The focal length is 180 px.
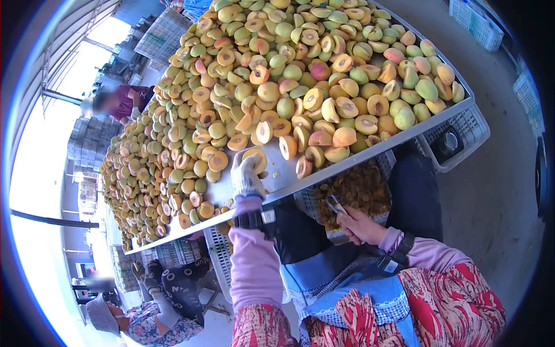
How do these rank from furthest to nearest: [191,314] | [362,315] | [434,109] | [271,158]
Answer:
1. [191,314]
2. [271,158]
3. [434,109]
4. [362,315]

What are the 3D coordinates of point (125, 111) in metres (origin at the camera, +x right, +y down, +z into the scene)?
(-1.668, -0.719, 1.267)

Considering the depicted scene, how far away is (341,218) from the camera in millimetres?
363

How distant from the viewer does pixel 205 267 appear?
0.861 m

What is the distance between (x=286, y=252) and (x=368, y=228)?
0.194 meters

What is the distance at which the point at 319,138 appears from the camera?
15.48 inches

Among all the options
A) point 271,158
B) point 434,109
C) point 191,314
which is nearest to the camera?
point 434,109

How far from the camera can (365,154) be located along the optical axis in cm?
34.6

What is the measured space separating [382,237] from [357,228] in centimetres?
5.9

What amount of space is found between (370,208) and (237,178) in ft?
1.797

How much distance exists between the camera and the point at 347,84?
37.9 centimetres

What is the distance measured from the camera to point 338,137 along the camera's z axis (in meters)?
0.365

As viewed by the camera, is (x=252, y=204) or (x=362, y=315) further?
(x=252, y=204)

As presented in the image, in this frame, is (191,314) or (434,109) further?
(191,314)

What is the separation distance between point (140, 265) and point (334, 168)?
4.325 feet

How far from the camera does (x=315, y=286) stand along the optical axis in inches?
14.19

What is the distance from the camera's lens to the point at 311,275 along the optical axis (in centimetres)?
37.2

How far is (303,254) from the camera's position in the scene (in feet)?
1.266

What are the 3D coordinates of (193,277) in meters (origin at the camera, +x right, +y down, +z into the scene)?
(-0.466, 0.538, 0.767)

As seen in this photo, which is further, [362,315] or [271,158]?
[271,158]

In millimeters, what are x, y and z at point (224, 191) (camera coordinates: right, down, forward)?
(-183, 46, 575)

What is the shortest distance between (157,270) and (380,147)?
1.541m

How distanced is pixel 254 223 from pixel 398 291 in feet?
0.974
